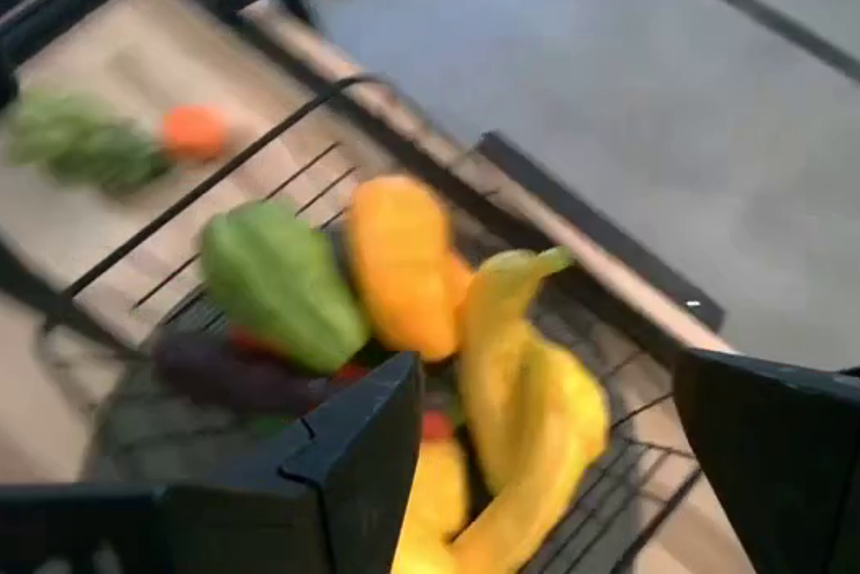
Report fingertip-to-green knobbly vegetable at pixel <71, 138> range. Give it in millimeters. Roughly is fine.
approximately 423 mm
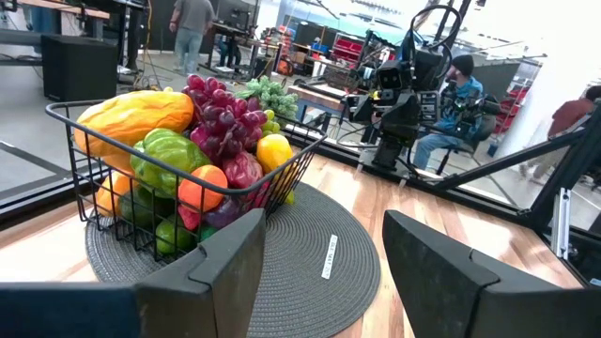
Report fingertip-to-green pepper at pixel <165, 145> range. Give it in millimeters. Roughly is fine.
approximately 215 mm
